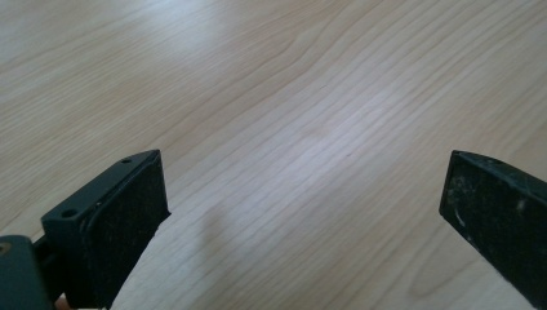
What depth does the camera see the spot at pixel (191,136) at? 141 mm
How far off is the spot at pixel (240,239) from the spot at pixel (146,53)? 121 mm
Compute the norm of the vector from the spot at pixel (172,118) to the spot at pixel (437,88). 140 mm
Out of the spot at pixel (263,246) and the spot at pixel (243,26), which one is the farther away? the spot at pixel (243,26)
